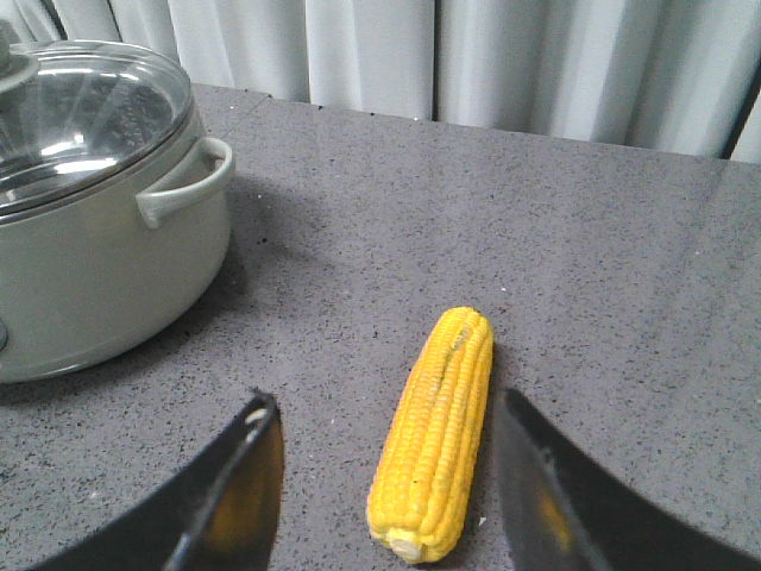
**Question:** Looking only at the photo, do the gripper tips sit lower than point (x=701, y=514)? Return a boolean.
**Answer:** False.

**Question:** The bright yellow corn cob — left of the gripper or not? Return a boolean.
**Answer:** False

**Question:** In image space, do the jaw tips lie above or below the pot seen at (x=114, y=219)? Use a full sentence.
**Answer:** In the picture, the jaw tips are below the pot seen at (x=114, y=219).

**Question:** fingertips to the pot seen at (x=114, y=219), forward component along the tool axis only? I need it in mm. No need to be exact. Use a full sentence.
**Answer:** Projected onto the approach axis, the distance from the fingertips to the pot seen at (x=114, y=219) comes to 222 mm.

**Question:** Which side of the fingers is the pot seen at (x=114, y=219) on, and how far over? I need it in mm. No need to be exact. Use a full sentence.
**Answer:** The lateral shift required before the jaws line up with the pot seen at (x=114, y=219) is 149 mm to the left.

